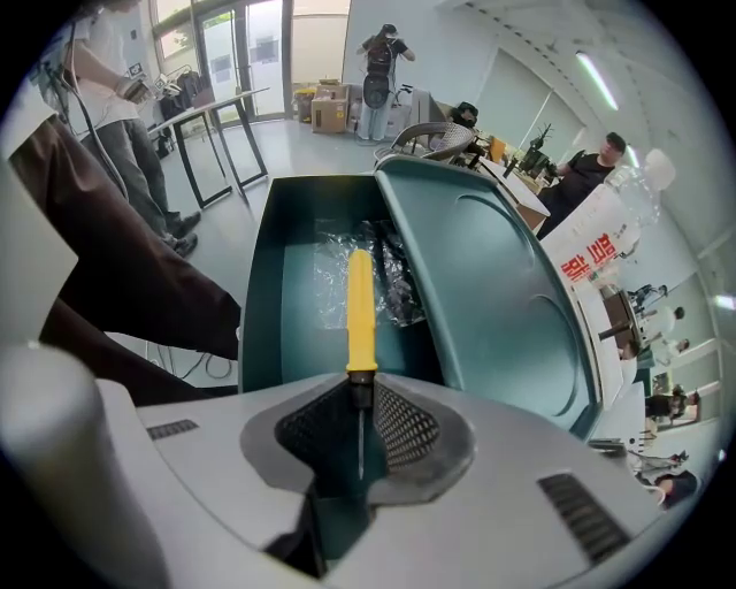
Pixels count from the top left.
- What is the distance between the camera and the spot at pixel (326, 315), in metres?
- 0.132m
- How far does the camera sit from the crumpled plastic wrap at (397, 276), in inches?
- 6.0in
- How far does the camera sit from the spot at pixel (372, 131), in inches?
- 76.1in
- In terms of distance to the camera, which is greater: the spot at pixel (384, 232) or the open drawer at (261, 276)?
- The spot at pixel (384, 232)
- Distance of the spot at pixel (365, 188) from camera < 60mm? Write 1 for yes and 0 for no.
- 0
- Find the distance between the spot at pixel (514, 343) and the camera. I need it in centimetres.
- 7.9cm
